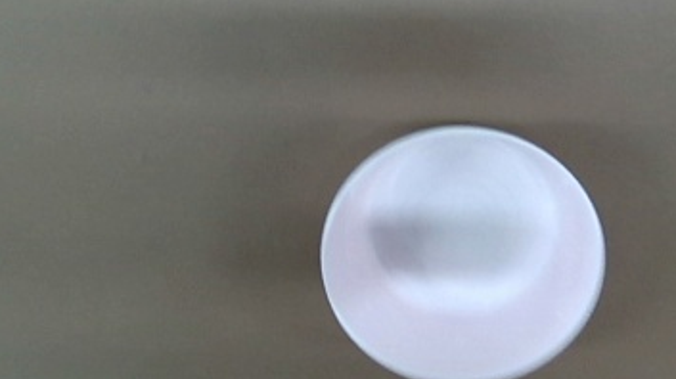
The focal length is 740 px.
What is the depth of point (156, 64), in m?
0.333
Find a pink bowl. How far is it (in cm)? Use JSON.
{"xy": [464, 257], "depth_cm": 36.5}
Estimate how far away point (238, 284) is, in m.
0.369
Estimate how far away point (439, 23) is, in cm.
32.8
